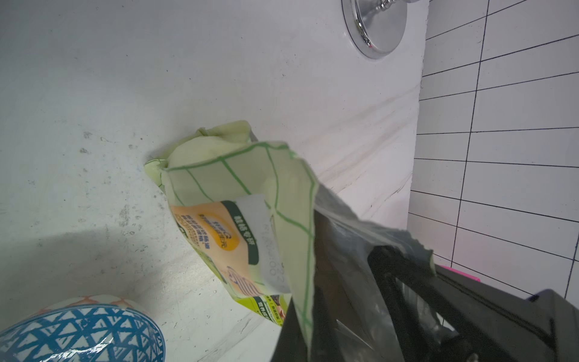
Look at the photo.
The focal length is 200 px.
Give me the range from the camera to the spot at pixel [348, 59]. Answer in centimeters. 33.0 centimeters
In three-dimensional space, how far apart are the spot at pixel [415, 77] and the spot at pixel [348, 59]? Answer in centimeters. 20.5 centimeters
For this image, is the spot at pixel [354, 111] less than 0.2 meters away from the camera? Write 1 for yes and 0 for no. 0
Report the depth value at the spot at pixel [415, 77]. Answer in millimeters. 441 millimeters
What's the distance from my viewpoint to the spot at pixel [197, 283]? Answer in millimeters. 245 millimeters
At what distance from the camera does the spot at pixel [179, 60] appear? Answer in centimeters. 20.4 centimeters
